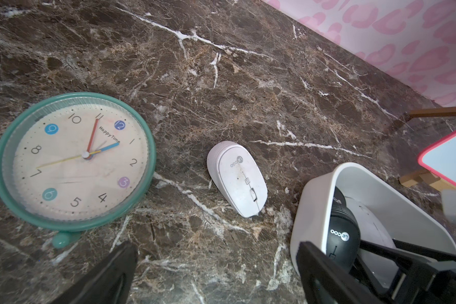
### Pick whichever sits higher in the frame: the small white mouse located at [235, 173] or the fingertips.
The small white mouse located at [235, 173]

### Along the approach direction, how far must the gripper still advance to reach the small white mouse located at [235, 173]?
4.5 in

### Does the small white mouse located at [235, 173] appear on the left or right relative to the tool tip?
Right

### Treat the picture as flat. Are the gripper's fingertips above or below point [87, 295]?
Above

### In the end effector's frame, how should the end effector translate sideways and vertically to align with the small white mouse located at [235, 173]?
Right by 0.9 in, down by 1.1 in

